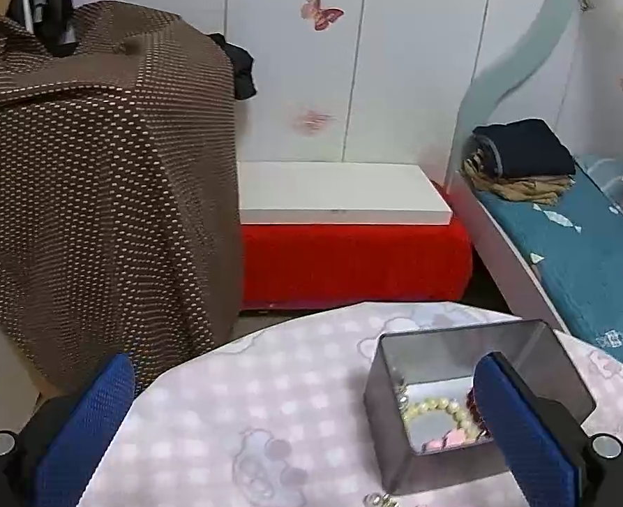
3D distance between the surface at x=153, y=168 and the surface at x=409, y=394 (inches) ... 17
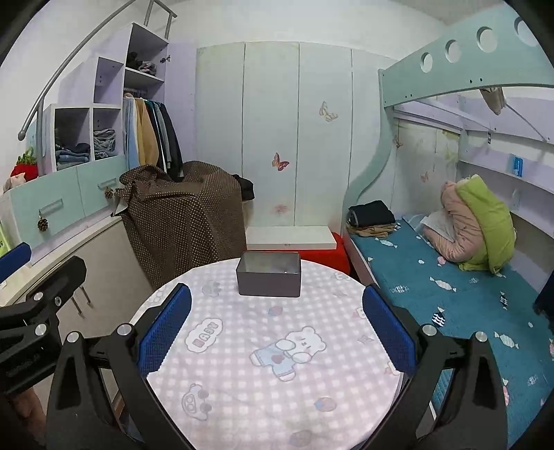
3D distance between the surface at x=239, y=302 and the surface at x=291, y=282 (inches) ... 5
